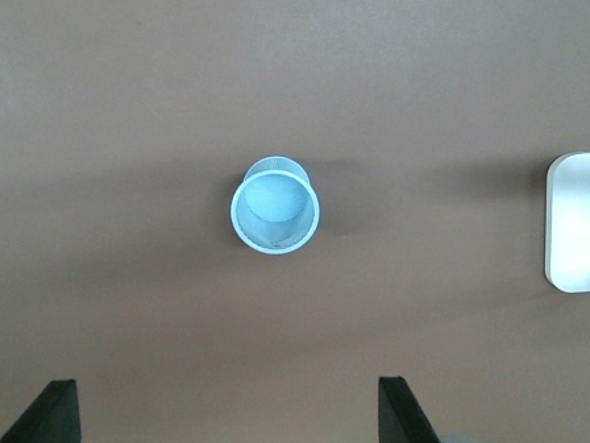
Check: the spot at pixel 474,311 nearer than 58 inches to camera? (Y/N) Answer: Y
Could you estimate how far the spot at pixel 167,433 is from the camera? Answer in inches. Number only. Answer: 27.7
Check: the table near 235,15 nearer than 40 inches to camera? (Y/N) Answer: Y
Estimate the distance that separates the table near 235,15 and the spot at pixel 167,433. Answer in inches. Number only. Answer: 21.8
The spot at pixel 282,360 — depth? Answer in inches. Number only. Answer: 26.6
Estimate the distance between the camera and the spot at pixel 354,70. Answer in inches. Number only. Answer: 22.8
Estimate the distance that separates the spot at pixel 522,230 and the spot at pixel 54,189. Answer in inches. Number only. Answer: 22.6
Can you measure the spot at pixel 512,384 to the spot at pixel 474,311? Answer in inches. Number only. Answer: 4.6
